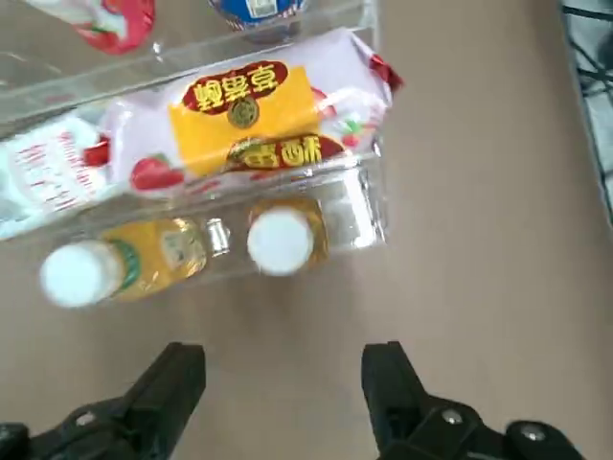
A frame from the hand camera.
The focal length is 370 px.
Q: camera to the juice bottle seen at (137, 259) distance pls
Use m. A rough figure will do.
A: Maybe 0.27 m.
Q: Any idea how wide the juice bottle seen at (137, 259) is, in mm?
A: About 56 mm.
